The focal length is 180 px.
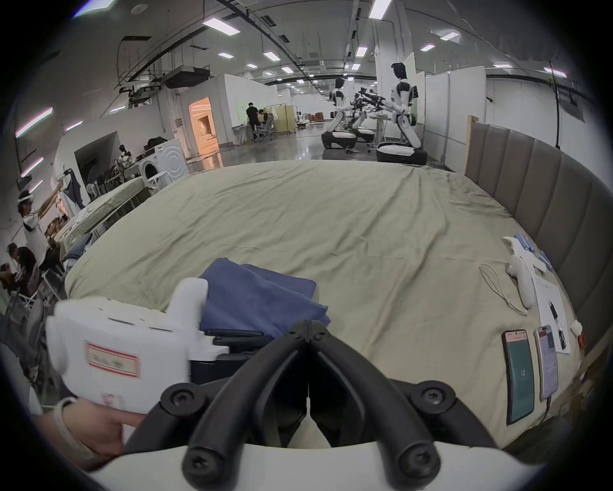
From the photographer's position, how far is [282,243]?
1.247 feet

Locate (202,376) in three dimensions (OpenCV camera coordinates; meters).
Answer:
(-0.073, 0.091, 0.092)

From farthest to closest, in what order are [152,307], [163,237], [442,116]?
[442,116] > [163,237] > [152,307]

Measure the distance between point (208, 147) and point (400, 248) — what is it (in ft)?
28.390

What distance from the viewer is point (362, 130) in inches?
158.93

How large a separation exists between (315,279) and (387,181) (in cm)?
54.8

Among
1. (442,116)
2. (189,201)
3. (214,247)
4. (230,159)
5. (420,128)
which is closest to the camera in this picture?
(214,247)

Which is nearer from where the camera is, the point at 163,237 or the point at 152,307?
the point at 152,307

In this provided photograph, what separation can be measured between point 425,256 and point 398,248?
58 millimetres

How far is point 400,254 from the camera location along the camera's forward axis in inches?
12.88

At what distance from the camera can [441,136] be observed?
230.5 centimetres

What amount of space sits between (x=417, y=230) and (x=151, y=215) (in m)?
0.994

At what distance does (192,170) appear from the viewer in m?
3.738

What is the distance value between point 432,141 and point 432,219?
3.715 m

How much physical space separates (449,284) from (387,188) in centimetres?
42.3

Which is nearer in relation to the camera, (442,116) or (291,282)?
(291,282)

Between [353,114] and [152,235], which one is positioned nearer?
[152,235]

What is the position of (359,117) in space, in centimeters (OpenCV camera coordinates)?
(140.2, -343.6, 395.2)

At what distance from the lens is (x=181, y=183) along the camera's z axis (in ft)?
3.095

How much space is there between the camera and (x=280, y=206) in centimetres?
51.3

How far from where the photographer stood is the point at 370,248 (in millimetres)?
347

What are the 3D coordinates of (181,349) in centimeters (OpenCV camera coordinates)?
(-8.4, 6.9, 9.0)

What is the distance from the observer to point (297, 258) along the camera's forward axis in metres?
0.340
